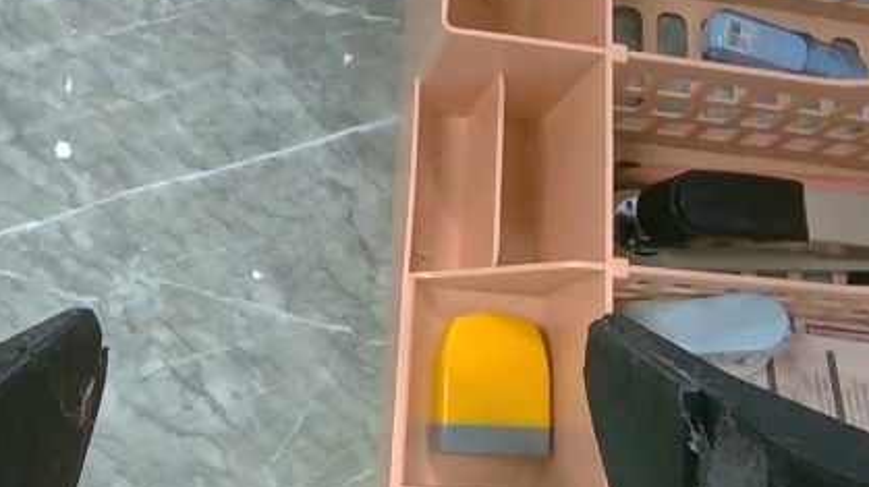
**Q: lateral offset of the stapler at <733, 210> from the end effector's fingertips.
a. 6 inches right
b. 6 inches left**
a.

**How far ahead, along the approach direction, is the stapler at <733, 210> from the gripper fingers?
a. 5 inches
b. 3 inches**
a.

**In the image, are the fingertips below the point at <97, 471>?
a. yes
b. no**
b.

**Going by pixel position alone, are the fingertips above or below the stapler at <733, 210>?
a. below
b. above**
a.

